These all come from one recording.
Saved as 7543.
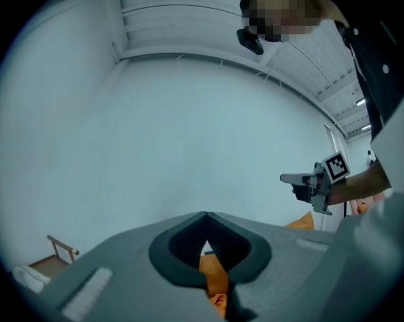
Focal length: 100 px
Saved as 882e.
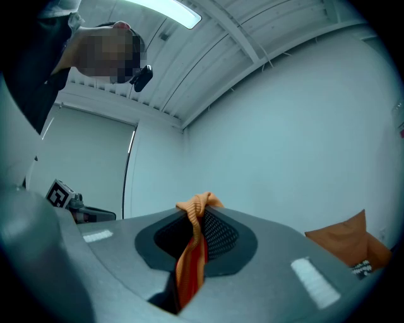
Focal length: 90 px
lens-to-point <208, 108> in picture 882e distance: 1687mm
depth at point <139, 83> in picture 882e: 247mm
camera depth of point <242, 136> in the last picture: 1105mm
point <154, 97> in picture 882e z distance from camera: 1440mm
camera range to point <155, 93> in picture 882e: 1382mm
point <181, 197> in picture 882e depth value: 1583mm
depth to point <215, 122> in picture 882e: 1496mm
